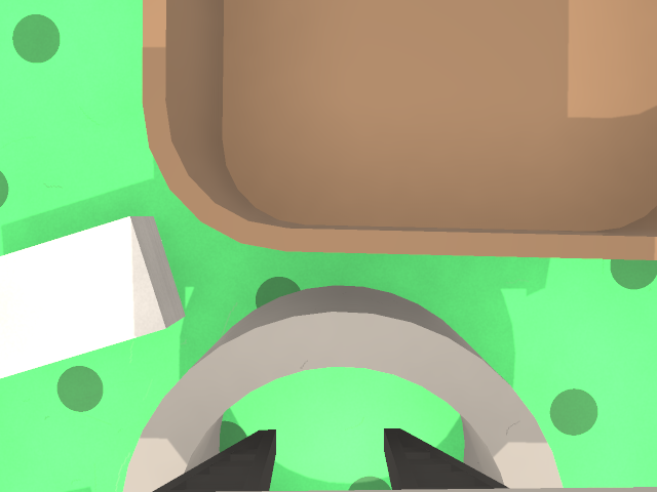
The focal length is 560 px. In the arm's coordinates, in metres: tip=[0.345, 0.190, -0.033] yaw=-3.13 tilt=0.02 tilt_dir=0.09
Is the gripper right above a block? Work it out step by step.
Block: at (84, 293)
Going straight down, the gripper lands at: (331, 405)
Gap right in the picture ≈ -0.067 m
Gap up in the picture ≈ 0.038 m
Picture right, in the arm's axes = (cos(yaw), sin(yaw)) = (cos(-3.13), sin(-3.13)) = (-1.000, -0.012)
Picture up, in the arm's axes = (-sin(yaw), cos(yaw)) = (0.012, -1.000)
Move = gap right × picture right + gap up × picture up = -0.067 × (-1.000, -0.012) + 0.038 × (0.012, -1.000) = (0.067, -0.037) m
Goal = tip + move = (0.345, 0.190) + (0.067, -0.037) = (0.412, 0.153) m
Length of the move = √(0.067² + (-0.037)²) = 0.077 m
Lined up (within 0.02 m)? 0.077 ≥ 0.02, so no
